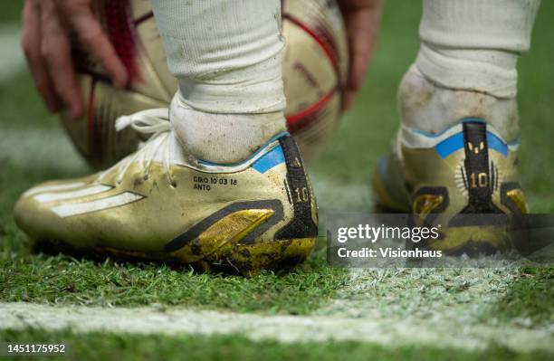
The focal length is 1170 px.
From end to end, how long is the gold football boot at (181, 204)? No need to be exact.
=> 27 centimetres.
